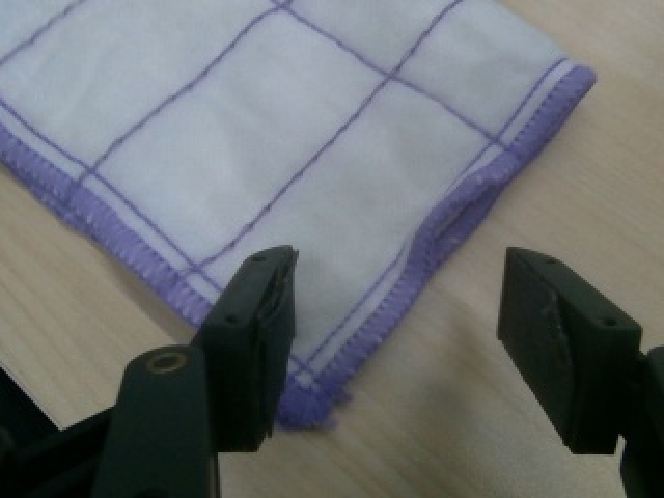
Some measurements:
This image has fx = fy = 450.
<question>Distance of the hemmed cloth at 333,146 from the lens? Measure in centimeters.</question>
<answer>14 centimeters</answer>
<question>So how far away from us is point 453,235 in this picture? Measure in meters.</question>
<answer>0.12 meters</answer>
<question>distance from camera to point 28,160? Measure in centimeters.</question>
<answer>13 centimeters</answer>
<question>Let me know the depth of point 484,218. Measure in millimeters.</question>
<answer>127 millimeters</answer>
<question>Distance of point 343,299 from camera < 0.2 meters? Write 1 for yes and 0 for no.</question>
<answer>1</answer>
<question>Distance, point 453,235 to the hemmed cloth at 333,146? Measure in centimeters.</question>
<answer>4 centimeters</answer>
